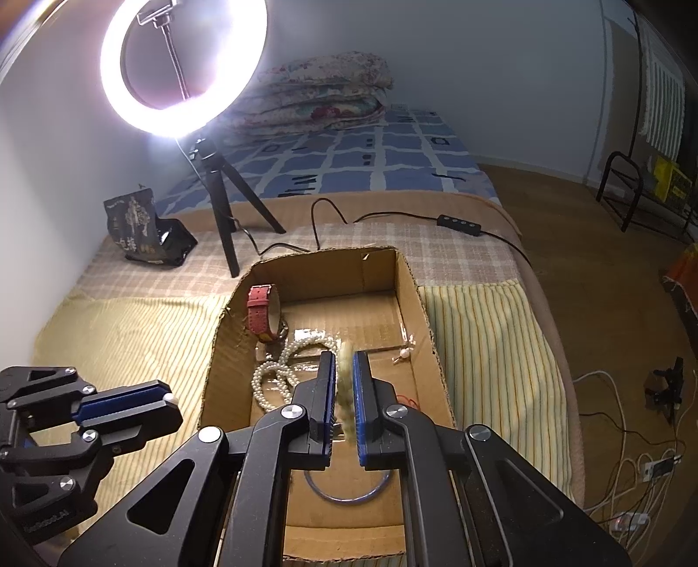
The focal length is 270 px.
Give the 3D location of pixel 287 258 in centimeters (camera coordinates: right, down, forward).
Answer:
(-5.8, -3.3, 27.4)

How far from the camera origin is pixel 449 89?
41.30 inches

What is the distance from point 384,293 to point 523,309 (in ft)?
0.534

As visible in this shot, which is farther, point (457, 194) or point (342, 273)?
point (457, 194)

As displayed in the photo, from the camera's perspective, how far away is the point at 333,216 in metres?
0.434

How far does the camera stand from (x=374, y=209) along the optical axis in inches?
17.16

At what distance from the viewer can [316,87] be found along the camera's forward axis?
0.786m

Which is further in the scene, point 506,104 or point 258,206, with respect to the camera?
point 506,104

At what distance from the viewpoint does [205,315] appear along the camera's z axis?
12.27 inches

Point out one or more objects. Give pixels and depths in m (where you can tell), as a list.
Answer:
- small pearl earring [404, 356]: 0.240 m
- metal bangle [349, 490]
- cream bead bracelet [346, 392]
- open cardboard box [227, 339]: 0.229 m
- black tripod [223, 205]: 0.336 m
- white pearl necklace [279, 371]

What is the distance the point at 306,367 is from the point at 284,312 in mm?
75

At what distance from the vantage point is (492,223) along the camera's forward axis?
0.384 meters

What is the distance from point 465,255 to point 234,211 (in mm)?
437

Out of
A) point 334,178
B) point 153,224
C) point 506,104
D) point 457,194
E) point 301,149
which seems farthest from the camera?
point 506,104

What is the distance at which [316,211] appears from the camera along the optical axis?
45.2cm

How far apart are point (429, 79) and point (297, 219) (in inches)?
49.54

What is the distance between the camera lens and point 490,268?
310mm

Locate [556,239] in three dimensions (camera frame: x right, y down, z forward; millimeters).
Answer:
(883, -211, 841)
